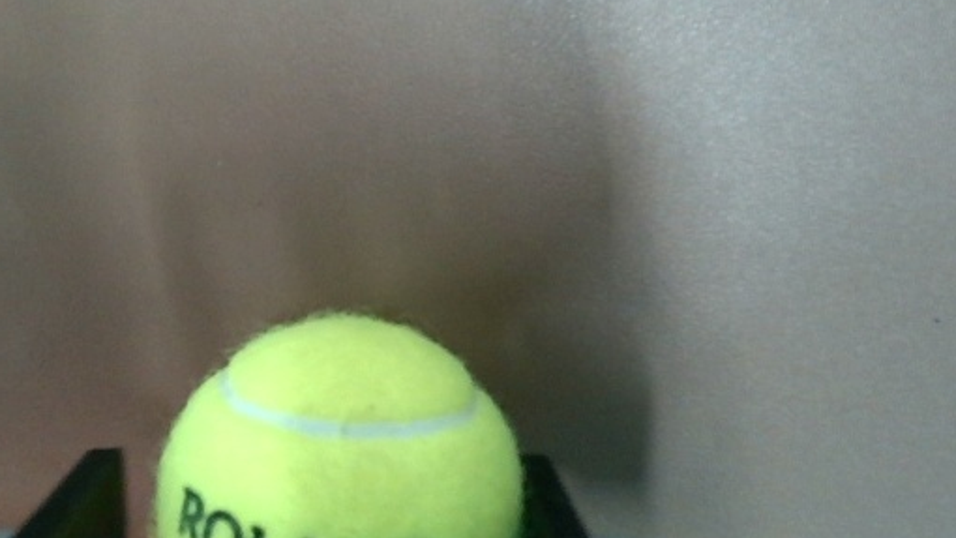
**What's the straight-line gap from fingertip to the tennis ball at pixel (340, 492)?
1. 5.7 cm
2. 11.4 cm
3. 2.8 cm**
1

